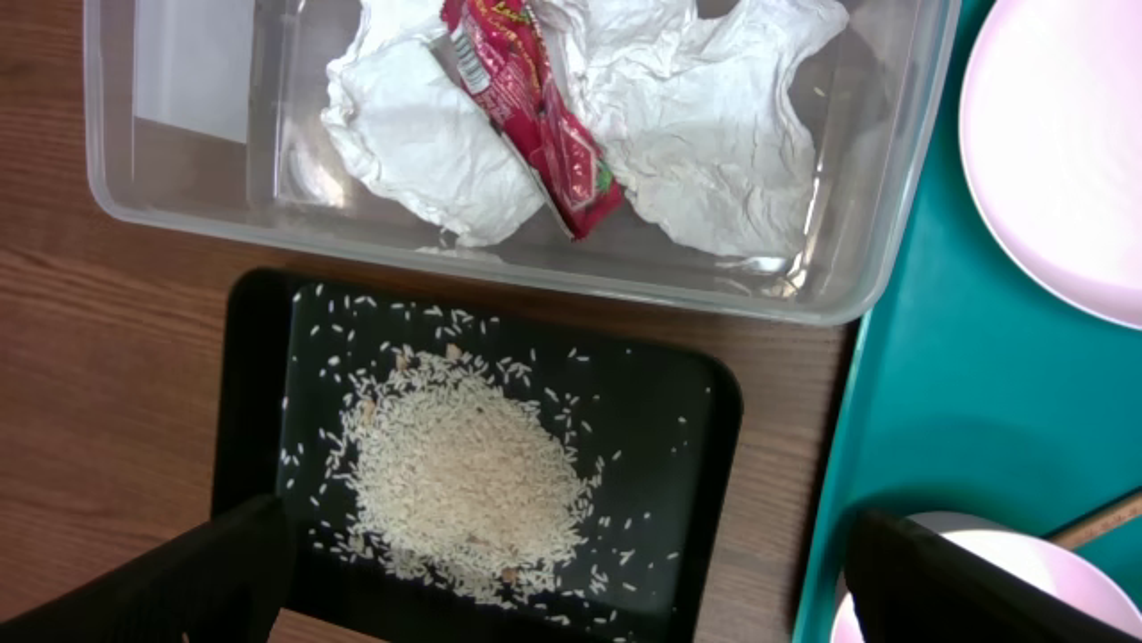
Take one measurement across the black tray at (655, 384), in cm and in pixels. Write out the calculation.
Actual span ≈ 27.5 cm
Edge pixels: (220, 433), (714, 530)
Span in the image = sqrt((714 - 220)^2 + (530 - 433)^2) = 503 px
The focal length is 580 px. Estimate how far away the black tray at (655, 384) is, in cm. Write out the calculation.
Distance = focal length * actual span / span in the image = 580 * 27.5 / 503 = 31.7 cm
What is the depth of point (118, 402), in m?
0.382
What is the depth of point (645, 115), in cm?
27.0
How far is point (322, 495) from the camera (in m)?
0.351
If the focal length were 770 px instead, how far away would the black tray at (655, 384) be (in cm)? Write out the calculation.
Distance = focal length * actual span / span in the image = 770 * 27.5 / 503 = 42.1 cm
